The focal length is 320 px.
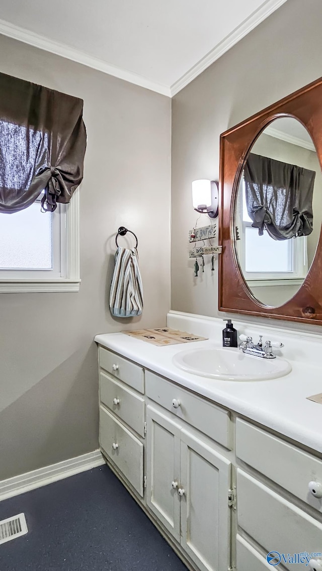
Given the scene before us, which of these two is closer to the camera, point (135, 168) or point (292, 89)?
point (292, 89)

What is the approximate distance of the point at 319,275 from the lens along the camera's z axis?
1345mm

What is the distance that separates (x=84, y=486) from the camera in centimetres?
184

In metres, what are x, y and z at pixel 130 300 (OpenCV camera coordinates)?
(-0.19, 0.10, 2.04)

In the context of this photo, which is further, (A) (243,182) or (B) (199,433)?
(A) (243,182)

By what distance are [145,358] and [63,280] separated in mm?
752

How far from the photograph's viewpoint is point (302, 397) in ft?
3.32

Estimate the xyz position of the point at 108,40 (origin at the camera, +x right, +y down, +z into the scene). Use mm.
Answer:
(-296, -1393, 1847)

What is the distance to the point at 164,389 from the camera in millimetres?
1363

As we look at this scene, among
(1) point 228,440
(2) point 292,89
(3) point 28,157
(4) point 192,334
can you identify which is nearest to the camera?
(1) point 228,440

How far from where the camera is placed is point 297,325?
1.47 metres

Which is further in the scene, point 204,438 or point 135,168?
point 135,168

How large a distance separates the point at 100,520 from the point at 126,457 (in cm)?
29

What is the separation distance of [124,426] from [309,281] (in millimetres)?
1178

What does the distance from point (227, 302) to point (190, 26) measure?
1500mm

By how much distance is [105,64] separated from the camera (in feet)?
6.71

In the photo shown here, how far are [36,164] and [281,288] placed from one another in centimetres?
144

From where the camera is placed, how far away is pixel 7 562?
1.35 m

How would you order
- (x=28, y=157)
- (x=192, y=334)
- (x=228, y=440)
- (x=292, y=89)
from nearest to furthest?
(x=228, y=440)
(x=292, y=89)
(x=28, y=157)
(x=192, y=334)

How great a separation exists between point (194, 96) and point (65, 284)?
1.47 m

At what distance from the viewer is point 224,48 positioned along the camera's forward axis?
72.4 inches

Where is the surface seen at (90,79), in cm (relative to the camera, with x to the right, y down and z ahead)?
(-44, -128, 202)

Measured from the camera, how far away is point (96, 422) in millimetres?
2076
